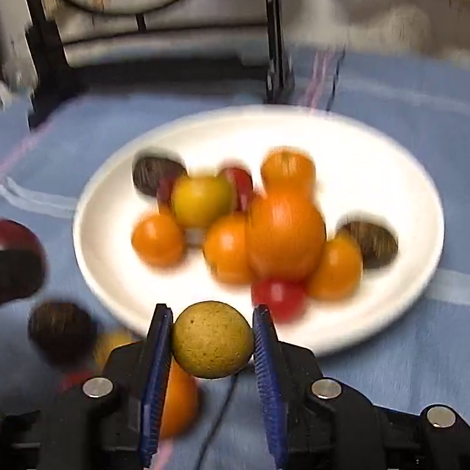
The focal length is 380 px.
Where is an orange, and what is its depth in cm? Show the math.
Location: (285, 231)
Edge pixels: (286, 189), (286, 279)
Size in pixels = 279 - 189 = 90 px
Actual size ≈ 4.5 cm
Distance = focal length · actual size / size in pixels = 380 · 4.5 / 90 = 19.0 cm
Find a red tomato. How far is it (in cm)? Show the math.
Location: (285, 299)
Edge pixels: (252, 301), (306, 301)
Size in pixels = 306 - 252 = 54 px
Actual size ≈ 2.9 cm
Distance = focal length · actual size / size in pixels = 380 · 2.9 / 54 = 20.4 cm
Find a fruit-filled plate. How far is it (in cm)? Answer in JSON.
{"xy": [171, 223], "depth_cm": 24.0}
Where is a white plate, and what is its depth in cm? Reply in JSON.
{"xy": [368, 175], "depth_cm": 29.1}
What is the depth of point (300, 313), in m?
0.200
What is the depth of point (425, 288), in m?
0.215
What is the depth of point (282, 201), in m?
0.186
